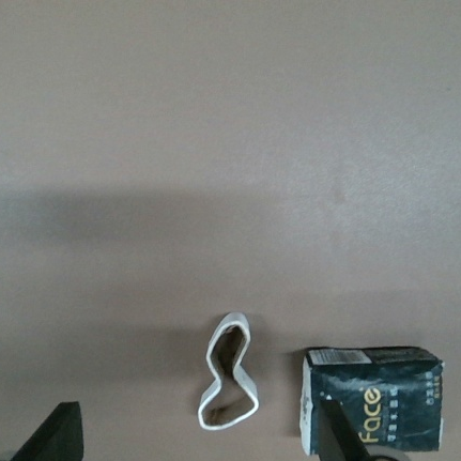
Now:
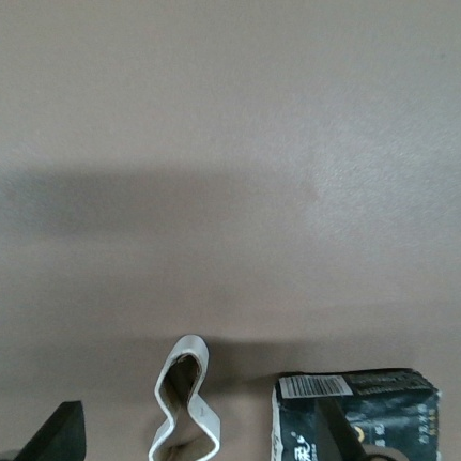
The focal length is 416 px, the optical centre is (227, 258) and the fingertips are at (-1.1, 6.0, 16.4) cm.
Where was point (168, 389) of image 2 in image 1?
[216, 357]
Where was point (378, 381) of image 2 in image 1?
[392, 354]
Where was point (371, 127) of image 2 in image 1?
[390, 145]
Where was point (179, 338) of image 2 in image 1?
[225, 314]
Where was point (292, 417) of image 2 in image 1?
[321, 379]
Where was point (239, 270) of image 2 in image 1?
[276, 259]
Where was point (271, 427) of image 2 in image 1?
[301, 391]
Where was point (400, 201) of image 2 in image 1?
[412, 206]
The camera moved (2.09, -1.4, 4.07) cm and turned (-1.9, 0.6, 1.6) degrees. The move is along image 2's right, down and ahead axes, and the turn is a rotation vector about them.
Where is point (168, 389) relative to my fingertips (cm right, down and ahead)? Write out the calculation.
Same point in image 1: (216, 357)
Lens distortion: small
Corrected for the turn = (216, 357) rotated by (1.9, -0.6, -1.6) degrees = (214, 343)
Shift in x = 214 - 168 = 46 px
Pixels from centre = 214 - 227 = -13 px
Depth = (focal length × move right - pixels from centre × move ahead) / shift = (416 × 2.09 - (-13) × 4.07) / 46 = (869.44 - (-52.91)) / 46 = 922.35 / 46 = 20.1 cm
Right of the camera = (x - centre x) × depth / focal length = (168 - 227) × 20.1 / 416 = -2.9 cm
Down from the camera = (y - centre y) × depth / focal length = (389 - 258) × 20.1 / 416 = 6.3 cm
Offset = (right, down, depth) - fingertips = (-2.9, 6.3, 20.1) - (-1.1, 6.0, 16.4) = (-1.8, 0.3, 3.7) cm
Between the fingers? no
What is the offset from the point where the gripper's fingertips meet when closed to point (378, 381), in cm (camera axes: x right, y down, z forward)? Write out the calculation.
Same point in image 1: (392, 354)
Lens distortion: small
Corrected for the turn = (392, 354) rotated by (1.9, -0.6, -1.6) degrees = (388, 335)
Shift in y = 335 - 381 = -46 px
Pixels from centre = 335 - 258 = 77 px
Depth = (focal length × move down - pixels from centre × move ahead) / shift = (416 × (-1.4) - 77 × 4.07) / (-46) = (-582.4 - 313.39) / (-46) = -895.79 / (-46) = 19.5 cm
Right of the camera = (x - centre x) × depth / focal length = (378 - 227) × 19.5 / 416 = 7.1 cm
Down from the camera = (y - centre y) × depth / focal length = (381 - 258) × 19.5 / 416 = 5.8 cm
Offset = (right, down, depth) - fingertips = (7.1, 5.8, 19.5) - (-1.1, 6.0, 16.4) = (8.2, -0.2, 3.1) cm
Between the fingers? no
